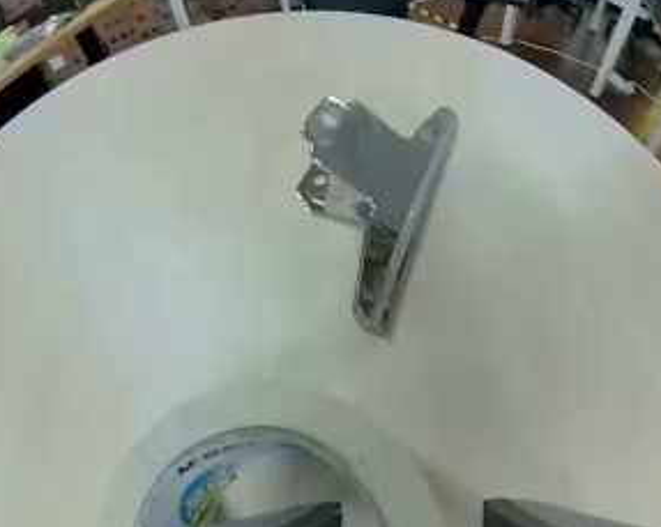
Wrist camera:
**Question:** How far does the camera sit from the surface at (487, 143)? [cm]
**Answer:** 22.2 centimetres

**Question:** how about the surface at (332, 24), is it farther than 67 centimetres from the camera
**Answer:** no

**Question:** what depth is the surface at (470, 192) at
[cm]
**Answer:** 19.6 centimetres

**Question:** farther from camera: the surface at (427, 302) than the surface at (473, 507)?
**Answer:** yes

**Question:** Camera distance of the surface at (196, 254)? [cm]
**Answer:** 19.1 centimetres

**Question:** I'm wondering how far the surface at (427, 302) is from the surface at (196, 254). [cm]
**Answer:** 12.5 centimetres

